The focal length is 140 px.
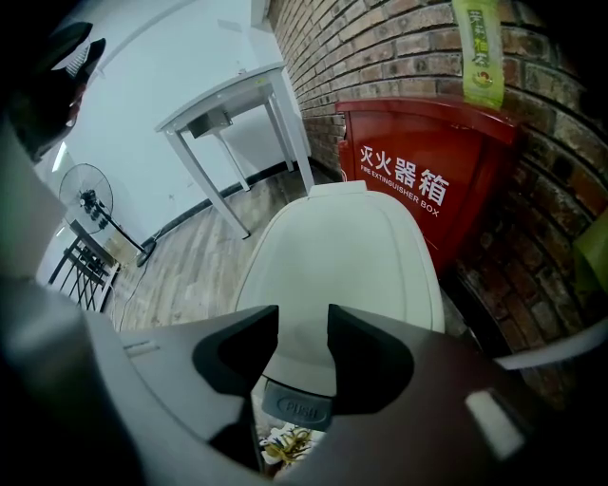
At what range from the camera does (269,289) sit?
0.133 meters

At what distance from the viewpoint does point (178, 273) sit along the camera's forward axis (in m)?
0.820

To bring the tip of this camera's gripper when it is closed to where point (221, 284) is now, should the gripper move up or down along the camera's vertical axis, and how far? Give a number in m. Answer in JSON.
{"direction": "down", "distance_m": 0.194}

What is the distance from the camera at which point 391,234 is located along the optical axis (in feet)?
0.442

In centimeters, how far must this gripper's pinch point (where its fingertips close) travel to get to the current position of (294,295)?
2.4

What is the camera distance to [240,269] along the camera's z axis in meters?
0.709

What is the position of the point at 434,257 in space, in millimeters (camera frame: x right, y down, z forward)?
(235, 37, 208)

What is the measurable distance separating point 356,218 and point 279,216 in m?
0.090

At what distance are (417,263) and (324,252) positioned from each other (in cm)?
9.3

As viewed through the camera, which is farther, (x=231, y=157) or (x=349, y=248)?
(x=231, y=157)

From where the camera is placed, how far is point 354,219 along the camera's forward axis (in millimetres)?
151

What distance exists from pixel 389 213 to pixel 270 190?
121.2 cm

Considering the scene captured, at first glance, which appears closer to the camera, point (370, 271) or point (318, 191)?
point (370, 271)

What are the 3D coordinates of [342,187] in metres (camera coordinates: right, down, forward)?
(0.062, -0.084, 0.230)

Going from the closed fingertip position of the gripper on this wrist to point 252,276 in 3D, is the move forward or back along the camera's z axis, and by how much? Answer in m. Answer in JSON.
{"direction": "forward", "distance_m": 0.033}

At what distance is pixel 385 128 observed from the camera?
0.624 feet

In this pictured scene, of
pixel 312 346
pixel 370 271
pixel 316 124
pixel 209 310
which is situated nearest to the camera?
pixel 312 346

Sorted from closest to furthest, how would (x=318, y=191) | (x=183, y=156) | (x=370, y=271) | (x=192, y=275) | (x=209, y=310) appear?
(x=370, y=271) → (x=318, y=191) → (x=183, y=156) → (x=209, y=310) → (x=192, y=275)

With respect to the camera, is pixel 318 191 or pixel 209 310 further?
pixel 209 310

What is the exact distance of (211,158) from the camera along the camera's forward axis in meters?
1.118

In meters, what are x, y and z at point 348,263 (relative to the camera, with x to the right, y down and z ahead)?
(0.042, 0.025, 0.136)

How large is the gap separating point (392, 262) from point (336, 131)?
819mm

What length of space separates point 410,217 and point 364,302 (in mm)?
106

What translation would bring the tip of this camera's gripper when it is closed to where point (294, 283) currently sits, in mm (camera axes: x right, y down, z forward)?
(-4, -8, 29)

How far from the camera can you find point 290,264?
14.4 centimetres

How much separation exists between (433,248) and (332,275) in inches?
8.39

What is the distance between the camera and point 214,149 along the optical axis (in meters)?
1.077
